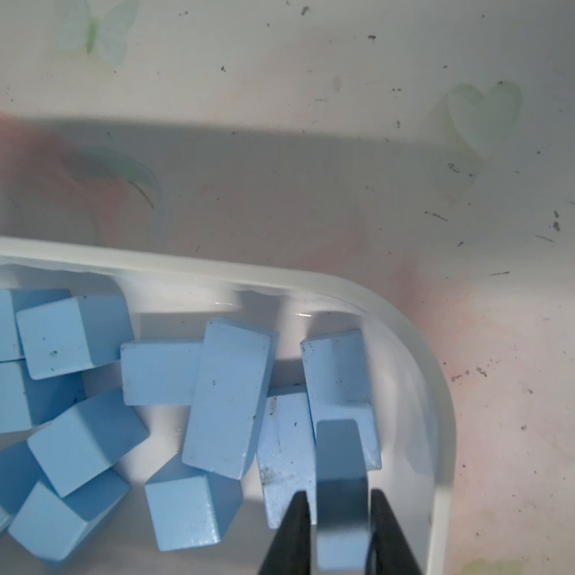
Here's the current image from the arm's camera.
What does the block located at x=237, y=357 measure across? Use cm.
Around 3.1 cm.
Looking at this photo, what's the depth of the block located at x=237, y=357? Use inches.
Around 5.7 in.
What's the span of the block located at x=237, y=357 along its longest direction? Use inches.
Around 2.5 in.
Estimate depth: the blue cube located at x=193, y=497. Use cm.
Around 15.1 cm.
